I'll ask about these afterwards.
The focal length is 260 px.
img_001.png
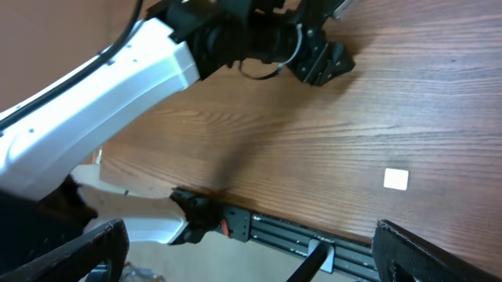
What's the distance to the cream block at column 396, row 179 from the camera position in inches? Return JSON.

{"result_in": 15}

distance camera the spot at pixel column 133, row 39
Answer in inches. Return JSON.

{"result_in": 10}

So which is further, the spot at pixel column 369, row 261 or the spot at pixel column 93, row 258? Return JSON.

{"result": "spot at pixel column 369, row 261"}

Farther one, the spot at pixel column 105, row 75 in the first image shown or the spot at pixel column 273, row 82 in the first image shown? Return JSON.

{"result": "spot at pixel column 273, row 82 in the first image shown"}

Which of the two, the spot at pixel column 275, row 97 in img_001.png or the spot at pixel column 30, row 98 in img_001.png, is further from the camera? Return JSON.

{"result": "spot at pixel column 275, row 97 in img_001.png"}

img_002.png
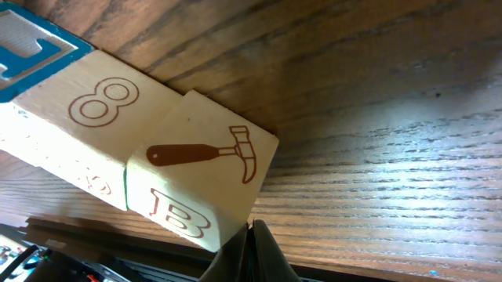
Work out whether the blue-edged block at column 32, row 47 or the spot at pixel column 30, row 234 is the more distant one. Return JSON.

{"result": "spot at pixel column 30, row 234"}

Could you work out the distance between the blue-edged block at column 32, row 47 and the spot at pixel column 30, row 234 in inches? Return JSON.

{"result_in": 14}

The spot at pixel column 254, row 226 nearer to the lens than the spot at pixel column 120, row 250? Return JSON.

{"result": true}

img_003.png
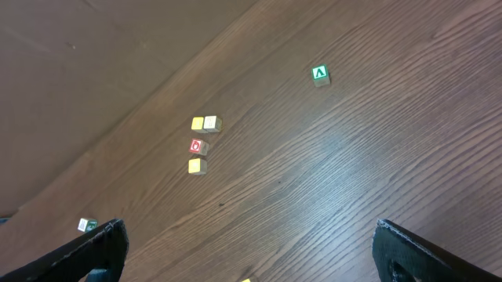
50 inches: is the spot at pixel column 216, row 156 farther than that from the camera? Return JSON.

{"result": false}

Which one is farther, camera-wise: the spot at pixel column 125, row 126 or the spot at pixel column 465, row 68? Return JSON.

{"result": "spot at pixel column 125, row 126"}

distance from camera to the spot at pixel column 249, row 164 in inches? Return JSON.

{"result_in": 21}

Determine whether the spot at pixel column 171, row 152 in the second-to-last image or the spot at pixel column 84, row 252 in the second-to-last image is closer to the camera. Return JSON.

{"result": "spot at pixel column 171, row 152 in the second-to-last image"}

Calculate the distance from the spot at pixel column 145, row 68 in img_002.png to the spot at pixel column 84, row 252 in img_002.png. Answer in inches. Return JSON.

{"result_in": 10}

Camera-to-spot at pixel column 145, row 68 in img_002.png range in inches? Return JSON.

{"result_in": 3}

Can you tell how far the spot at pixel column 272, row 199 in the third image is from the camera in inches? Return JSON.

{"result_in": 20}

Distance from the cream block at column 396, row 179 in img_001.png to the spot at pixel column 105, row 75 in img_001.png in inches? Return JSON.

{"result_in": 16}

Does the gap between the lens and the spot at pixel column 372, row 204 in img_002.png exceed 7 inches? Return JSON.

{"result": false}

